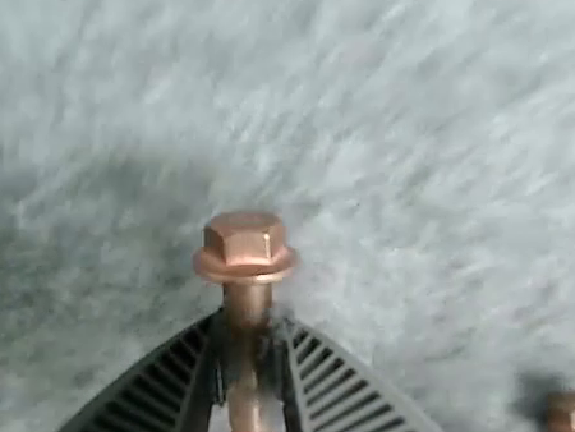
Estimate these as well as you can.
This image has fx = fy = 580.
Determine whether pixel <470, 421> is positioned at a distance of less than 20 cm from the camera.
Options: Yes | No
Yes
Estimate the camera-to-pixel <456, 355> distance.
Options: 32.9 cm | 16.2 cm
16.2 cm
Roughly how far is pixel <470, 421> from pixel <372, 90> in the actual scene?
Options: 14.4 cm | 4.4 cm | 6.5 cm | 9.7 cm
9.7 cm
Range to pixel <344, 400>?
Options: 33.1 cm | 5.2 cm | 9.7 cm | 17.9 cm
9.7 cm
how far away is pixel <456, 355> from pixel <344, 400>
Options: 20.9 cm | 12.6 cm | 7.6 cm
7.6 cm
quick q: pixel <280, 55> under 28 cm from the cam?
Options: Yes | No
Yes
